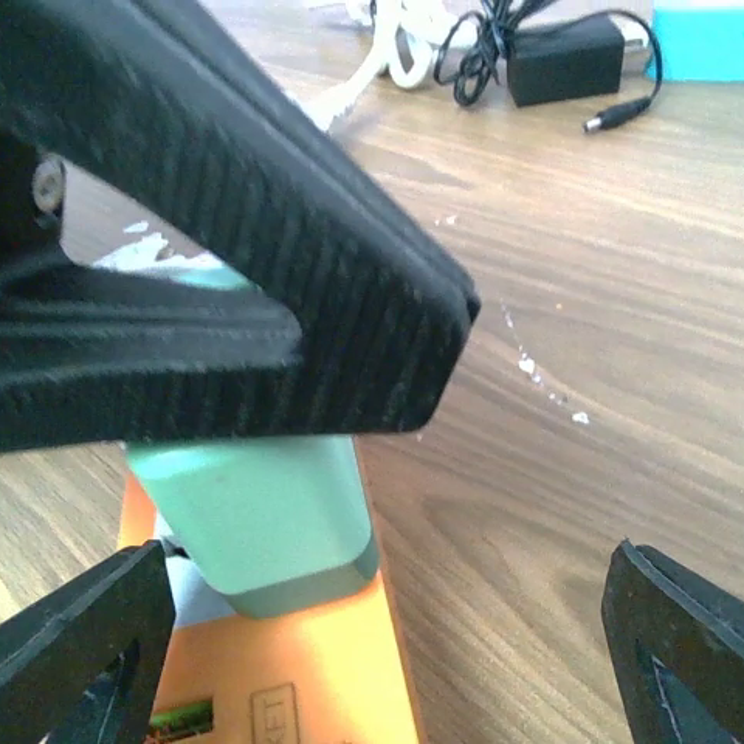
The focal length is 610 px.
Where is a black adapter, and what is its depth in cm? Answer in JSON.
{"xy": [563, 61], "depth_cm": 27.4}
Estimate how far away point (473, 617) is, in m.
0.13
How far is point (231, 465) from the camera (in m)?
0.07
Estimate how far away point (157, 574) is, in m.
0.09
